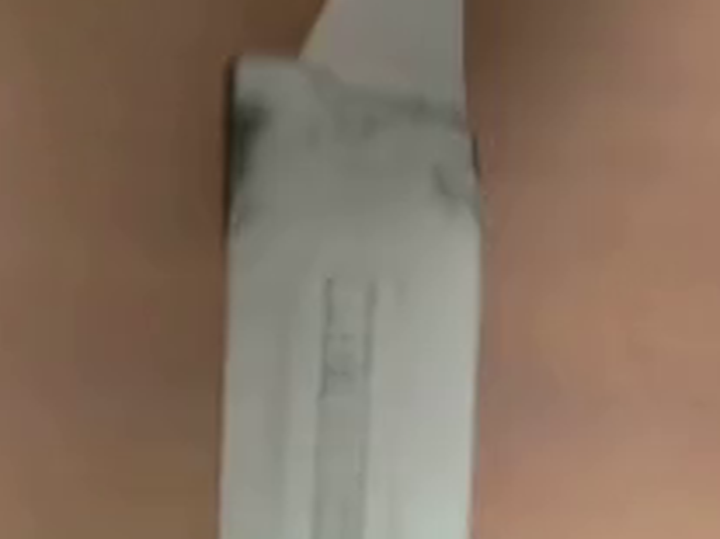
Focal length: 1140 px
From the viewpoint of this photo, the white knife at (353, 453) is 21 cm away.
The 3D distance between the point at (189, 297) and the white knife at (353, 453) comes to 4 cm.
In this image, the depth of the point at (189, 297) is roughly 22 cm.
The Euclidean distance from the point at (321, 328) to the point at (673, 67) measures 9 cm.
